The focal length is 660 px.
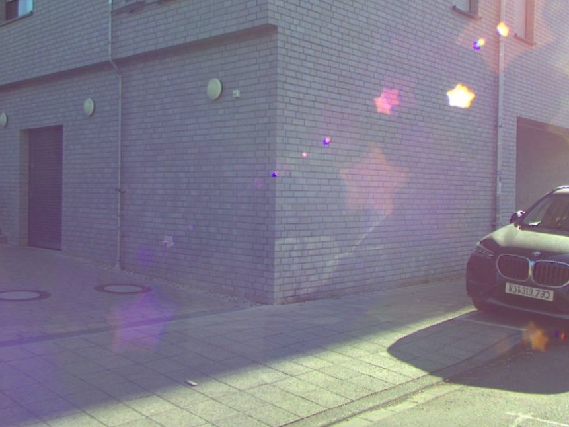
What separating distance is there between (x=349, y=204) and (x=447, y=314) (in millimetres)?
1998

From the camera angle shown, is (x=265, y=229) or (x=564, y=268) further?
(x=265, y=229)

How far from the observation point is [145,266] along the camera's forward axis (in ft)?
31.9

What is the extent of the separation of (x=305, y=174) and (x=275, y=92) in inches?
43.0

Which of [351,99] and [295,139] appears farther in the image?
[351,99]

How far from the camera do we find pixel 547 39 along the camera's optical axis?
14.9m

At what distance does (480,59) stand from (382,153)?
3.73m

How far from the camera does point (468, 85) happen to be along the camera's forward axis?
39.1 feet

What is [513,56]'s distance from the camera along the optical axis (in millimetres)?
13179

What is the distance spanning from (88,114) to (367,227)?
4866 millimetres

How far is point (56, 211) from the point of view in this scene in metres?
11.7

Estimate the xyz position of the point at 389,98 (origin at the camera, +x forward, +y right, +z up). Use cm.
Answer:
(997, 154, 166)

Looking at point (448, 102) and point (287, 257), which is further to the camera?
point (448, 102)

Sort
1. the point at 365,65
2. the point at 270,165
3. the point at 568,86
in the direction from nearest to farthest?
the point at 270,165
the point at 365,65
the point at 568,86

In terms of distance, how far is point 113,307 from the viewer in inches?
282

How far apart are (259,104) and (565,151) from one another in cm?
1289

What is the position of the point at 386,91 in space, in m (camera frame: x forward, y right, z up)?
(9.88, 1.48, 1.73)

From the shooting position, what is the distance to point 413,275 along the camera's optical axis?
10.6 meters

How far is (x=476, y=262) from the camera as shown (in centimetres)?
805

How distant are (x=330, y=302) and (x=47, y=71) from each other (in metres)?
6.41

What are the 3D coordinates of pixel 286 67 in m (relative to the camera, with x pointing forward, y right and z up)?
(8.08, 0.01, 1.72)

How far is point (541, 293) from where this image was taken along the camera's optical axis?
7.41 m

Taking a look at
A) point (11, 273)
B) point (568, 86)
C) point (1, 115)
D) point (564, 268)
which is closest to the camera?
point (564, 268)
